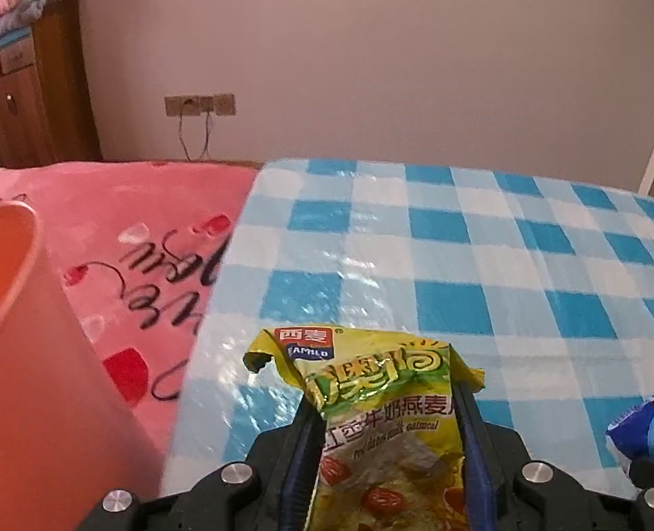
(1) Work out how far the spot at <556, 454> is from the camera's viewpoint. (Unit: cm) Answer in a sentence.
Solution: The distance from the camera to the spot at <556, 454> is 20 cm.
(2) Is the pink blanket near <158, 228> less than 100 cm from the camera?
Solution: Yes.
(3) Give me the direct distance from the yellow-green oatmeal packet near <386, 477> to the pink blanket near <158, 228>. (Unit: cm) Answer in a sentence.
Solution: The distance of the yellow-green oatmeal packet near <386, 477> from the pink blanket near <158, 228> is about 57 cm.
